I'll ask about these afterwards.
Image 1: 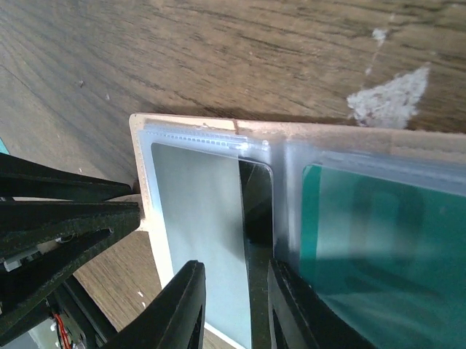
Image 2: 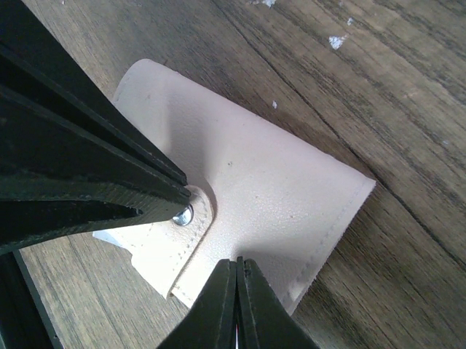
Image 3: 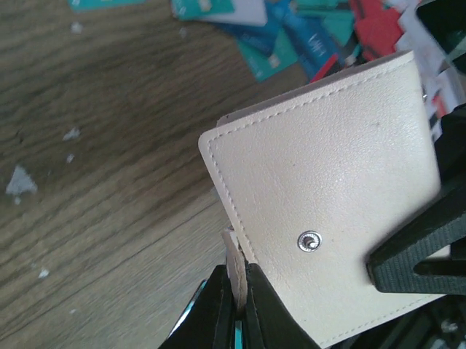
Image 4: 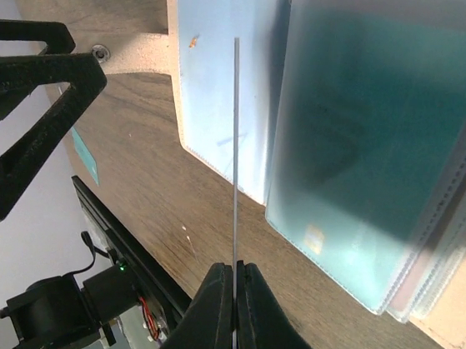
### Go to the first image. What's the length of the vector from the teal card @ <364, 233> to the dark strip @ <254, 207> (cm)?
3.4 cm

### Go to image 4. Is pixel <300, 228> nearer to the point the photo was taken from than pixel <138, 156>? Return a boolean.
True

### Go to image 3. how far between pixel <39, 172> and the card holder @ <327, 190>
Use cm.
17.6 cm

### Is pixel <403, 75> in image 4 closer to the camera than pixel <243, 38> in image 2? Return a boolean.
True

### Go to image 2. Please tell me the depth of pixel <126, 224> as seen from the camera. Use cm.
9.3 cm

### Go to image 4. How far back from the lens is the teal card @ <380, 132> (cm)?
8.5 cm

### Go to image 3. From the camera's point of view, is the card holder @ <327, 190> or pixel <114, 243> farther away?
Pixel <114, 243>

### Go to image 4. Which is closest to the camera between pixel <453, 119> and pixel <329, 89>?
Pixel <453, 119>

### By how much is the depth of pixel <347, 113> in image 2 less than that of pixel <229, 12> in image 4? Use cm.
2.1 cm

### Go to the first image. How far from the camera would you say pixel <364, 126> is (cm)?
6.8 cm

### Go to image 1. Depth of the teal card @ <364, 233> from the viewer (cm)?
6.9 cm

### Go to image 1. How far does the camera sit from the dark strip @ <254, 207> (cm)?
9.1 cm

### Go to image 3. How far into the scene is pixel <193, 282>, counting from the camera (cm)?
21.6 cm

